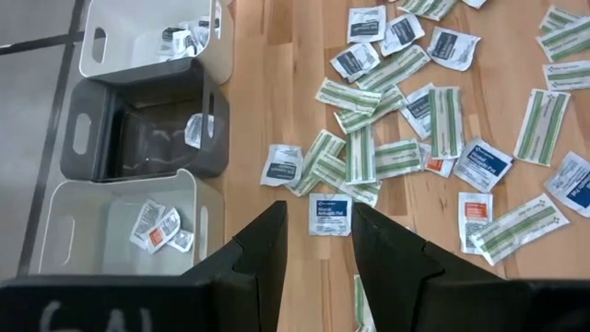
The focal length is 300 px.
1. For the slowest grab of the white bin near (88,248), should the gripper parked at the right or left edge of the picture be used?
Right.
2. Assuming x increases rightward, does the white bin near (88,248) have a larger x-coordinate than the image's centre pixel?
No.
